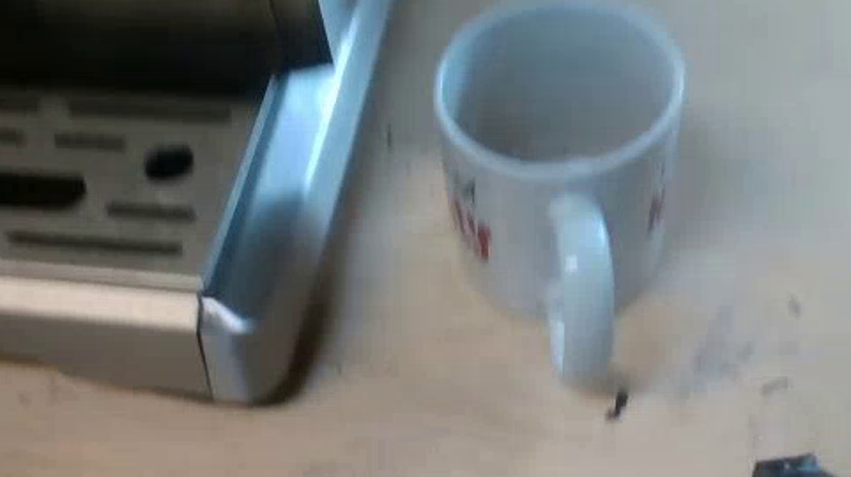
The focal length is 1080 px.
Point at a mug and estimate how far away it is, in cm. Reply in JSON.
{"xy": [565, 142], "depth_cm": 42.3}
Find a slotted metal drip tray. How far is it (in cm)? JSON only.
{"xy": [94, 195], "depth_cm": 39.7}
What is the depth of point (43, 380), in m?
0.423
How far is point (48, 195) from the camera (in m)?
0.400
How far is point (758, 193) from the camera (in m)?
0.434
